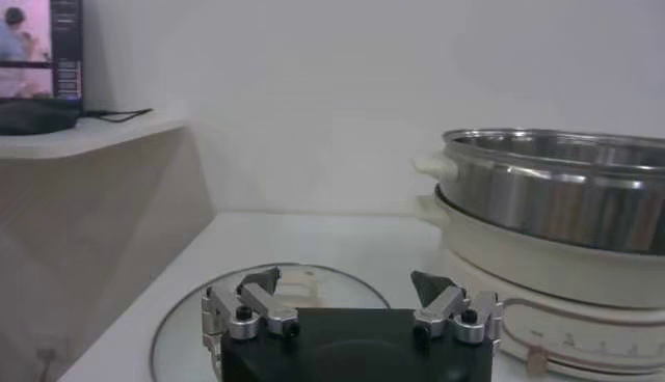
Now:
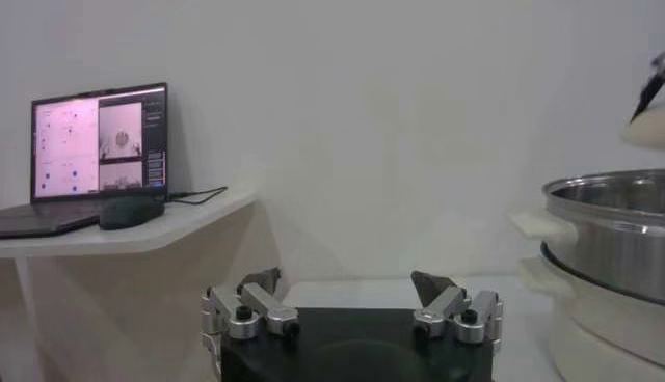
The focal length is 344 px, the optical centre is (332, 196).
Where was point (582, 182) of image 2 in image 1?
[477, 134]
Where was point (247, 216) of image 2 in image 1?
[174, 142]
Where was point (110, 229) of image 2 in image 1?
[8, 135]
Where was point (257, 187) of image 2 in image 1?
[185, 113]
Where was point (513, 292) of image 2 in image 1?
[418, 230]
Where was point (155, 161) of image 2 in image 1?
[67, 71]
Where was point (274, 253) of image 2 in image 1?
[202, 183]
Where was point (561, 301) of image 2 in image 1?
[441, 230]
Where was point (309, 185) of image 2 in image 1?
[240, 116]
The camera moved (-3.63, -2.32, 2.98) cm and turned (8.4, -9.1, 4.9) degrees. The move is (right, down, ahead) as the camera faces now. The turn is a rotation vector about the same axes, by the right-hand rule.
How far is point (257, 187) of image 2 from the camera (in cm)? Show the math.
Same point in image 1: (185, 113)
Lens distortion: small
Corrected for the turn = (185, 113) rotated by (-8.4, 9.1, -4.9) degrees = (244, 177)
Shift in x = 244 - 257 = -13 px
Pixels from centre = 244 - 332 = -88 px
Depth = (focal length * move right - pixels from centre * move ahead) / shift = (344 * (-3.63) - (-88) * 2.98) / (-13) = (-1248.72 - (-262.24)) / (-13) = -986.48 / (-13) = 75.9 cm
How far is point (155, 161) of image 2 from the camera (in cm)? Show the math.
Same point in image 1: (67, 71)
Lens distortion: small
Corrected for the turn = (67, 71) rotated by (-8.4, 9.1, -4.9) degrees = (146, 152)
Shift in x = 146 - 155 = -9 px, too small to triangulate
Depth ≈ 72.4 cm
